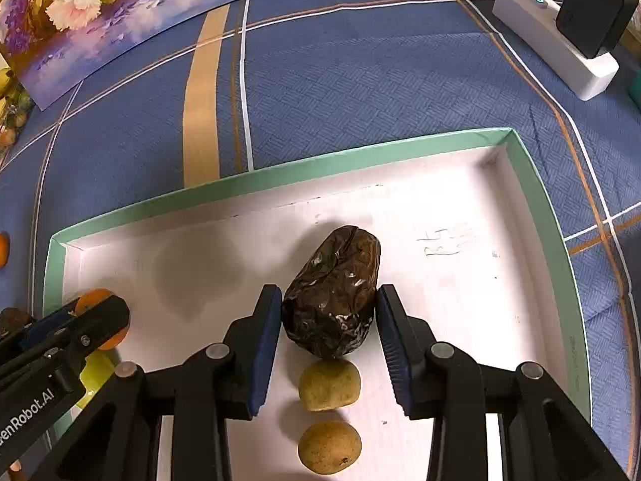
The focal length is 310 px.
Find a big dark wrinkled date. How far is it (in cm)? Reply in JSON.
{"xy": [328, 305], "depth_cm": 10.6}
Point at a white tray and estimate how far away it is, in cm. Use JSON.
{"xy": [456, 207], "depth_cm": 14.3}
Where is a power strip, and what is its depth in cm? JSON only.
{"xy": [523, 8], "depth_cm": 16.2}
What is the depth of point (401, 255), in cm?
14.0
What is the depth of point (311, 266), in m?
0.121
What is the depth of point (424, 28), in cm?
19.3
